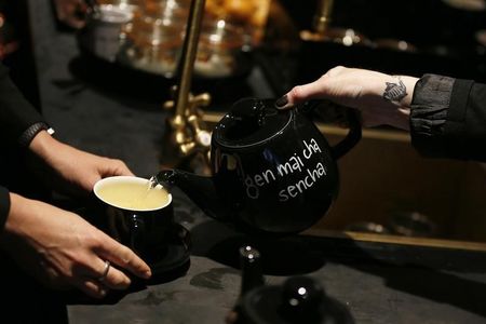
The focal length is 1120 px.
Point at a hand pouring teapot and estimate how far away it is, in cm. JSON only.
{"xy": [267, 170], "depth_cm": 123.8}
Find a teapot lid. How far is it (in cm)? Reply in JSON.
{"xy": [251, 123], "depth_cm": 127.1}
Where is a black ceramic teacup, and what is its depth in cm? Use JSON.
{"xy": [136, 214], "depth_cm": 120.8}
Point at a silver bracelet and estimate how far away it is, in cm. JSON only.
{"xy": [32, 133], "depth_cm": 143.4}
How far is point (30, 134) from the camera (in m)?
1.433
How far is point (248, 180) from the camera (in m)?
1.248
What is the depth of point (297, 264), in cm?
133.1
